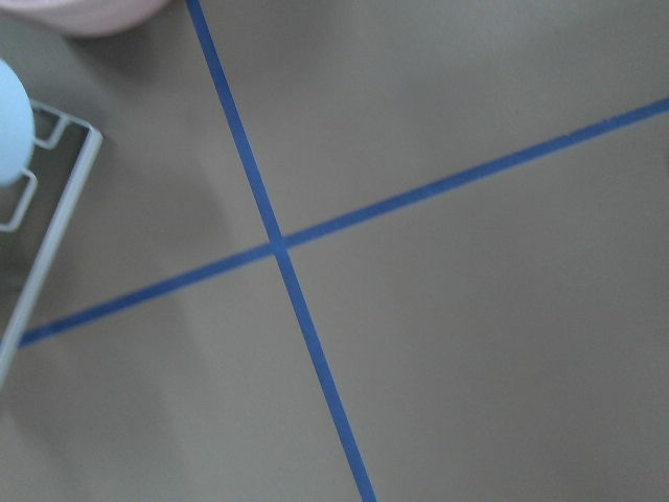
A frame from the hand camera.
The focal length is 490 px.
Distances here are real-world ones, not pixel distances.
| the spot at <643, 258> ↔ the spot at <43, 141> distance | 47 cm |
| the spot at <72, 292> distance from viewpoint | 37 cm |
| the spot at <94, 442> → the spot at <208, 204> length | 20 cm |
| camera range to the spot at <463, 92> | 38 cm |
